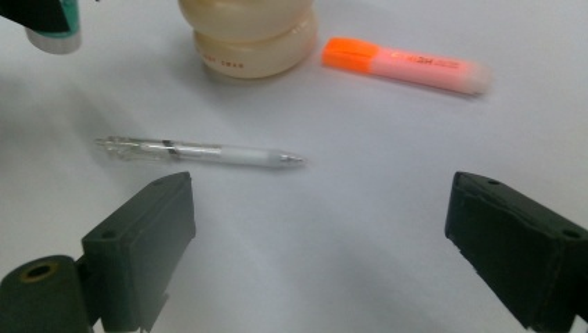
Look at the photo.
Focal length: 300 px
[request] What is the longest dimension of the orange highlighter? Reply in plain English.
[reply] It's 119 mm long.
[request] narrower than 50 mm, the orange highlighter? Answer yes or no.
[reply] Yes
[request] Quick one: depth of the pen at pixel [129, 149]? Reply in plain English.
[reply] 205 mm from the camera.
